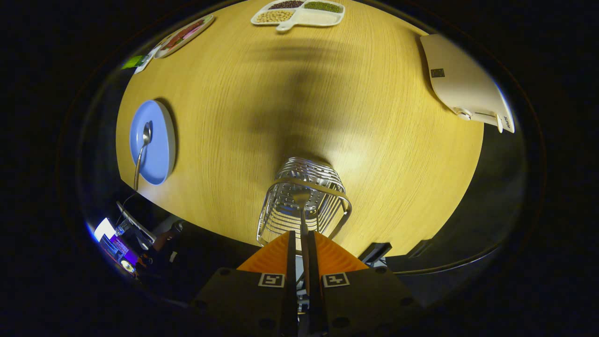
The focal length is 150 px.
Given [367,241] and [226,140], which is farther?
[367,241]

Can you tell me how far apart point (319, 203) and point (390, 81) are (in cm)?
23.1

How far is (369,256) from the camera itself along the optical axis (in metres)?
0.27

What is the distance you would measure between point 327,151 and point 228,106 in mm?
168

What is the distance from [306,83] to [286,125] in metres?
0.07

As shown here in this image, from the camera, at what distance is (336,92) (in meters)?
0.17

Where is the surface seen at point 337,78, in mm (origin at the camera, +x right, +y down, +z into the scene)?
(45, -143, 159)

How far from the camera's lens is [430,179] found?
196mm

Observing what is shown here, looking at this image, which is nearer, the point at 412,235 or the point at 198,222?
the point at 412,235

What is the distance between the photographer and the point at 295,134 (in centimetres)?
20.0

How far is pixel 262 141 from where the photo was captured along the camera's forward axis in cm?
20.9

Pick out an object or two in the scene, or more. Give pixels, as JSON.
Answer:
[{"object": "spoon", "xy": [142, 150]}, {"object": "wire cutlery holder", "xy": [281, 217]}, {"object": "long plate", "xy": [184, 35]}, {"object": "blue plate", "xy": [161, 154]}, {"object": "fork", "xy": [302, 205]}]

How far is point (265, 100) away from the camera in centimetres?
18.3

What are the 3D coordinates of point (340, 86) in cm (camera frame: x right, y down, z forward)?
(4.8, -13.1, 16.4)

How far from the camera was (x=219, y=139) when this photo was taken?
0.21m

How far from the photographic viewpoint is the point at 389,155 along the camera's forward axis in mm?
193

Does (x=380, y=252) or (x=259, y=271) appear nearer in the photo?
(x=259, y=271)

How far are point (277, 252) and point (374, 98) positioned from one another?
22.3cm
